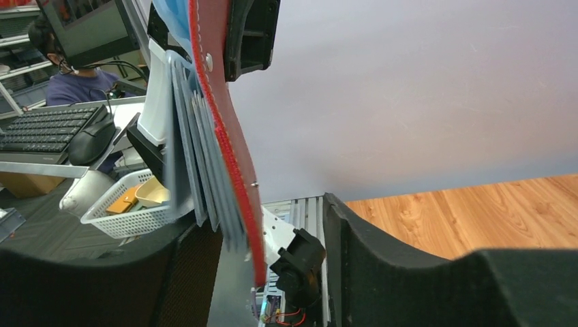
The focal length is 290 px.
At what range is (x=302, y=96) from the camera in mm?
676

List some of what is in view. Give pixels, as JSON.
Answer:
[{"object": "red cover", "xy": [228, 146]}]

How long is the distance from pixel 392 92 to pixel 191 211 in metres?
0.631

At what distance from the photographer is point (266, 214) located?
0.492m

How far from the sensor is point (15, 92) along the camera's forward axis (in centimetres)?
342.3

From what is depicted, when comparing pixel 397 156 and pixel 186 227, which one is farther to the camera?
pixel 397 156

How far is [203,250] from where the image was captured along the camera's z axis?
0.356ft

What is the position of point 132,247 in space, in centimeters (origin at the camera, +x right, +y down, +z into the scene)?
(-4.2, 2.4, 8.0)

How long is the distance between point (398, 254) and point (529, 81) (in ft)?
2.468

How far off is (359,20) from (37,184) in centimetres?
401.1

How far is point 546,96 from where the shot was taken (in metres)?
0.626

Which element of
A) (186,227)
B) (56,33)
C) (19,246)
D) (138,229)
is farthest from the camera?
(19,246)

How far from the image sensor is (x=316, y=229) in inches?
27.96

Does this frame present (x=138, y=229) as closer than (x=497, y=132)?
No

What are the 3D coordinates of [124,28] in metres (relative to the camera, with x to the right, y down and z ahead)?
(-0.269, -0.222, 0.482)

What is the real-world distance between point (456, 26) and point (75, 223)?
3.193m

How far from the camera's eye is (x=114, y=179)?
143.7cm

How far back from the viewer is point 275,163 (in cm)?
77.6
